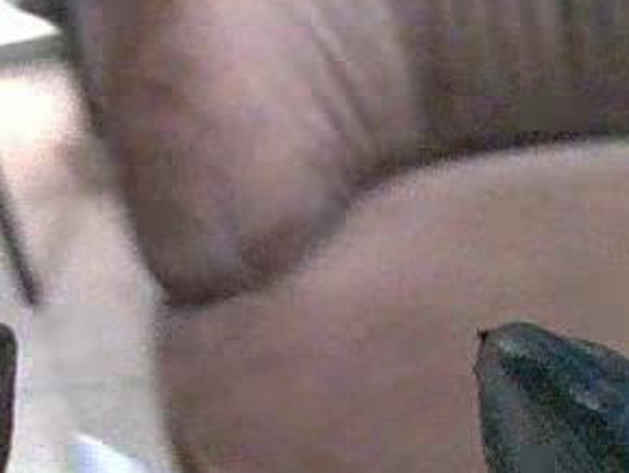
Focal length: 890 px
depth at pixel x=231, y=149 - 71 centimeters.
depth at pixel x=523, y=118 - 91 centimeters.
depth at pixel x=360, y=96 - 84 centimeters.
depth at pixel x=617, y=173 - 86 centimeters.
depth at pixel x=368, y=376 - 66 centimeters.
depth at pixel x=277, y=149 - 75 centimeters.
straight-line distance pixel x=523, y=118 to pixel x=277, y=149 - 28 centimeters.
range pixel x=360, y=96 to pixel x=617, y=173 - 25 centimeters.
